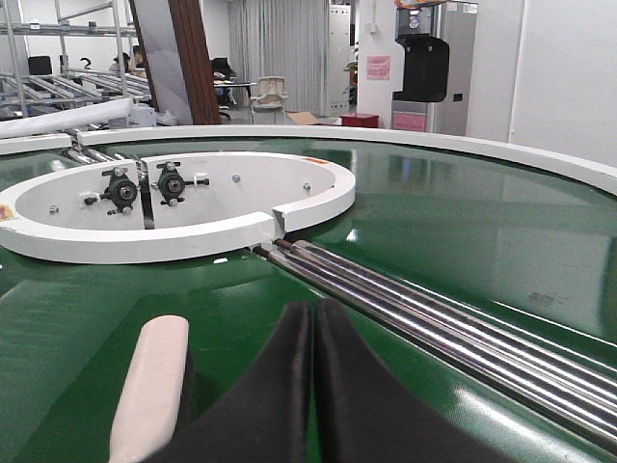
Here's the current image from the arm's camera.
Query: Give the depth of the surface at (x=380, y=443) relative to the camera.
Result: 61 mm
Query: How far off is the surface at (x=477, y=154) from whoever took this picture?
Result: 1340 mm
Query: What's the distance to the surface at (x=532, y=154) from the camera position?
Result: 1181 mm
